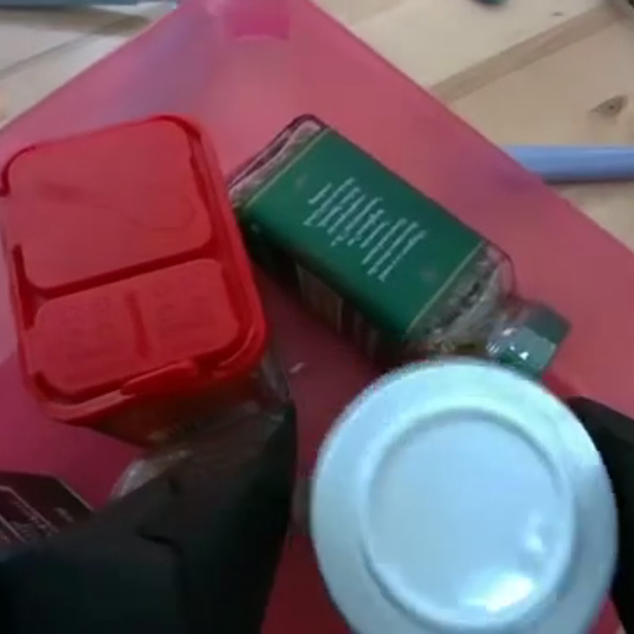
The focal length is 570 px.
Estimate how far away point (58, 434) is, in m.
0.183
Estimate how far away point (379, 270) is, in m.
0.160
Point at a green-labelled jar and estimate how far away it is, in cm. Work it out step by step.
Location: (374, 238)
Opposite edges: (245, 164), (539, 376)
Apparent size = sqrt((539 - 245)^2 + (376 - 164)^2) = 362 px
True size: about 10.5 cm
Distance from the camera = focal length * true size / apparent size = 570 * 10.5 / 362 = 16.5 cm
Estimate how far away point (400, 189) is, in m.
0.167
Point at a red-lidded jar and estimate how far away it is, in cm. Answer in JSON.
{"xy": [129, 265], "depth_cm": 11.4}
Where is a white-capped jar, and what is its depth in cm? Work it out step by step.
Location: (462, 502)
Opposite edges: (310, 496), (613, 496)
Apparent size = 613 - 310 = 303 px
True size: about 4.4 cm
Distance from the camera = focal length * true size / apparent size = 570 * 4.4 / 303 = 8.3 cm
